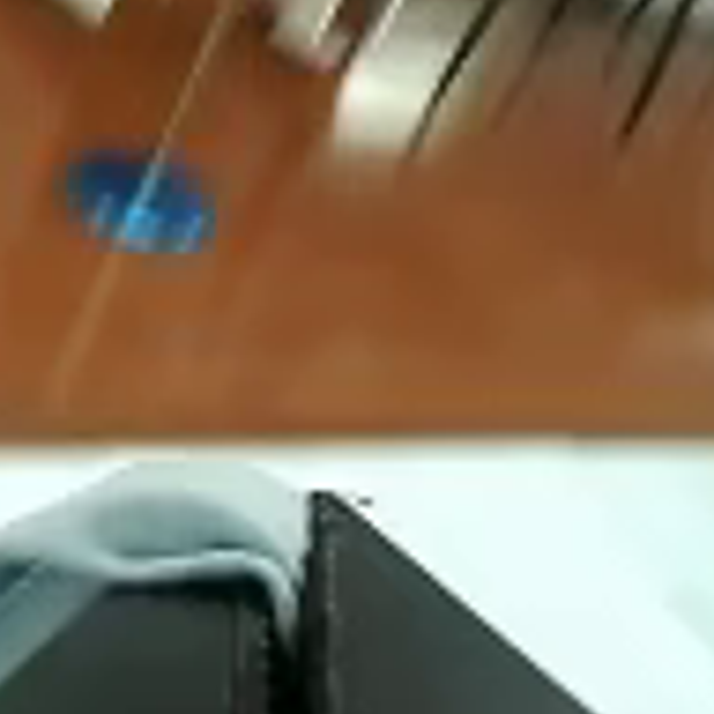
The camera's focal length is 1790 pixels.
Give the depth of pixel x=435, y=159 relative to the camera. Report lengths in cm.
267.0 centimeters
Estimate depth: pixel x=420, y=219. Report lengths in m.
2.504 meters
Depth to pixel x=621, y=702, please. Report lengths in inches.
41.5 inches
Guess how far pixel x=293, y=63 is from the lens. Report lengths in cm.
271.3 centimeters
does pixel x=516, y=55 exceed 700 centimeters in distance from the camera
no
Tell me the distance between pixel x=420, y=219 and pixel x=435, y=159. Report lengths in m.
0.197 meters
